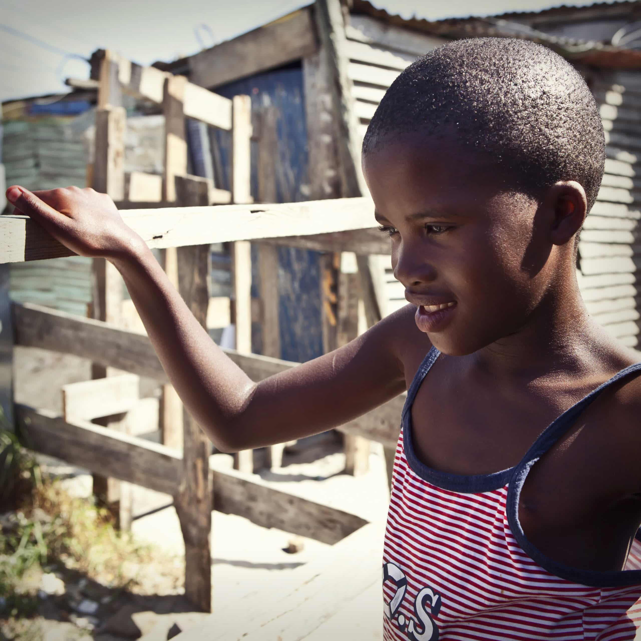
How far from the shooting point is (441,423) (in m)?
1.25

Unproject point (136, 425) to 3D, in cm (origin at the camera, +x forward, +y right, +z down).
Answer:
(463, -138, 79)

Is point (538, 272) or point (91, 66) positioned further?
point (91, 66)

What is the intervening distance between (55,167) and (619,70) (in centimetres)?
870

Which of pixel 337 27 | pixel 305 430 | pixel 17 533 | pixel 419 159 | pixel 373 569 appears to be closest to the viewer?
pixel 419 159

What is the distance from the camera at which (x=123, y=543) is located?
409 centimetres

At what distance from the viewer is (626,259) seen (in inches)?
261

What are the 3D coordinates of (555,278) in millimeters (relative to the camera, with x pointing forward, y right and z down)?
(1070, 410, -73)

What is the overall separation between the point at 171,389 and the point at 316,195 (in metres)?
2.22

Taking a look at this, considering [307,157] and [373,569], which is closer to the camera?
[373,569]

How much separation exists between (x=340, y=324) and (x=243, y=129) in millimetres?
1796

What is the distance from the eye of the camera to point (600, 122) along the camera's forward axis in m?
1.11

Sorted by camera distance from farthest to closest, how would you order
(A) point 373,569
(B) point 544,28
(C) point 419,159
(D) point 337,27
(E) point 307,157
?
(B) point 544,28 > (E) point 307,157 > (D) point 337,27 > (A) point 373,569 > (C) point 419,159

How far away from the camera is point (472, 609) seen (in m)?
1.10

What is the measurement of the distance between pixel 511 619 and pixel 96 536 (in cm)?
364

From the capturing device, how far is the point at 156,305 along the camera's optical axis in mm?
1278

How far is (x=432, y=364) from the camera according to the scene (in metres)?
1.35

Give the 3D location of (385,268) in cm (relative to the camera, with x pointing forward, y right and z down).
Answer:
(488, 52, -41)

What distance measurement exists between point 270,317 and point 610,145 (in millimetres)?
4002

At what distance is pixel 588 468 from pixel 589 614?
0.87ft

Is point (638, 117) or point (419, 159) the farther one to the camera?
point (638, 117)

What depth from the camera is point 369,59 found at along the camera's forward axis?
16.7 feet

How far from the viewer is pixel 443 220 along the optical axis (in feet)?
3.24
